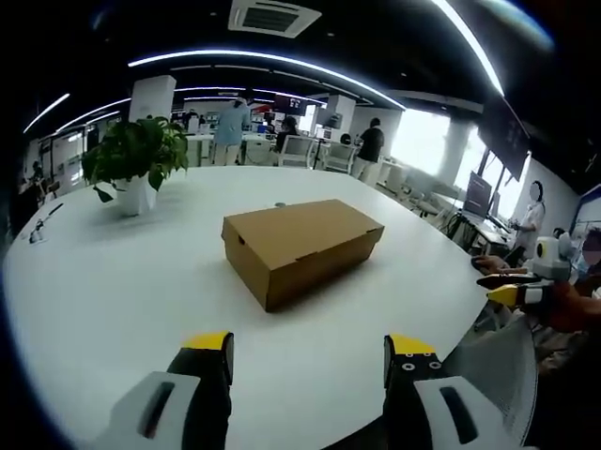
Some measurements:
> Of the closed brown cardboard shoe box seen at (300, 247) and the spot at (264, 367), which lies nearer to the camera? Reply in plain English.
Between the spot at (264, 367) and the closed brown cardboard shoe box seen at (300, 247), the nearer to the camera turns out to be the spot at (264, 367).
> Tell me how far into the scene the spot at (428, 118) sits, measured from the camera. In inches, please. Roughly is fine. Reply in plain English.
Seen from the camera, the spot at (428, 118) lies at a depth of 134 inches.
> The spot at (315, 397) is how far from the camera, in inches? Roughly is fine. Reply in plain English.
In camera coordinates, the spot at (315, 397) has a depth of 7 inches.
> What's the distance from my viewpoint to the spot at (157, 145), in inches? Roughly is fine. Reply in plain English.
In camera coordinates, the spot at (157, 145) has a depth of 14 inches.
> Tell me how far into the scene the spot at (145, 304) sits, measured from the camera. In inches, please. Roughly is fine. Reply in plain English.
The depth of the spot at (145, 304) is 9 inches.
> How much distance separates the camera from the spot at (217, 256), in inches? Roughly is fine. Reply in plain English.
Looking through the camera, the spot at (217, 256) is about 14 inches away.
